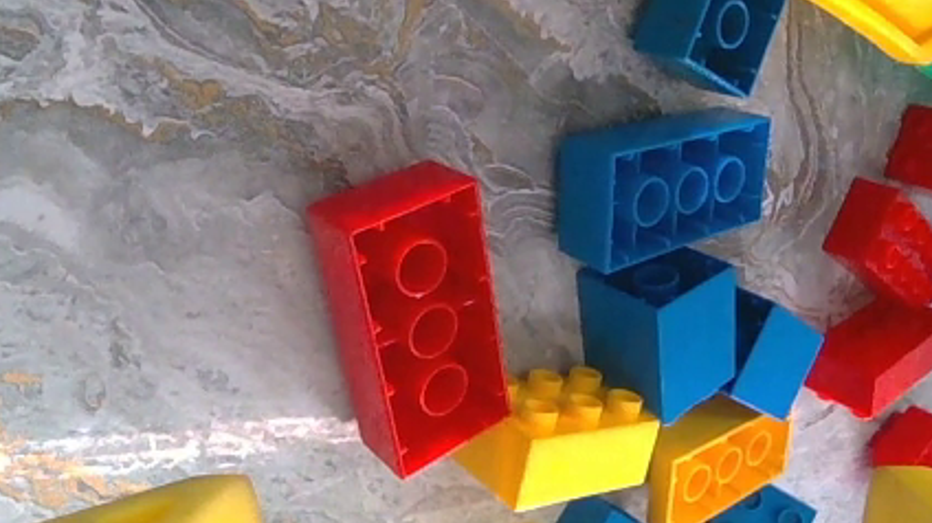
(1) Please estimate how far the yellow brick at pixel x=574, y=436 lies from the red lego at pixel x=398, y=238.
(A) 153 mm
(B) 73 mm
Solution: B
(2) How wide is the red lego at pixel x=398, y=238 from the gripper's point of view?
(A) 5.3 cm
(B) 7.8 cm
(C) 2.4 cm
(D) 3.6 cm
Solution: D
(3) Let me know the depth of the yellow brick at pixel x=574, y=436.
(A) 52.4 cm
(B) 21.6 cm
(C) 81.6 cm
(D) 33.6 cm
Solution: B
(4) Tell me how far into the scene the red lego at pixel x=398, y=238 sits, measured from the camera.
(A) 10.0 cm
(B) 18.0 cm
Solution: B
